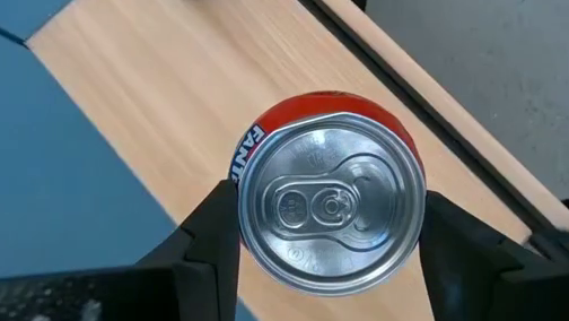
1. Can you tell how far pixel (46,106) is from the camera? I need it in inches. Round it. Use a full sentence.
The estimated depth of pixel (46,106) from the camera is 15in.
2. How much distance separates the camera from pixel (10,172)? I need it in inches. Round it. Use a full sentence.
The range from the camera to pixel (10,172) is 14in.
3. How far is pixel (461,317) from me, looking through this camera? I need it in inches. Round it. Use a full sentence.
Seen from the camera, pixel (461,317) lies at a depth of 3in.
